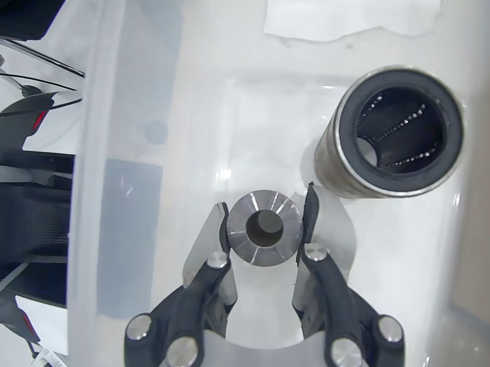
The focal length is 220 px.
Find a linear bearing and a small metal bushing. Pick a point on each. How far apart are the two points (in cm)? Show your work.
Linear bearing: at (391, 136), depth ≈ 11.9 cm
Small metal bushing: at (244, 245), depth ≈ 10.5 cm
Gap across the image ≈ 9.8 cm
Depth gap = 11.9 − 10.5 = 1.4 cm
Total distance = √(gap across the image² + depth gap²) = √(9.8² + 1.4²) = 9.9 cm
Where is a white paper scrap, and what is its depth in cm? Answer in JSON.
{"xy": [350, 4], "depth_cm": 14.9}
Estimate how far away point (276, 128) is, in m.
0.15
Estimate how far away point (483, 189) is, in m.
0.13
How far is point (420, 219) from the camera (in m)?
0.15
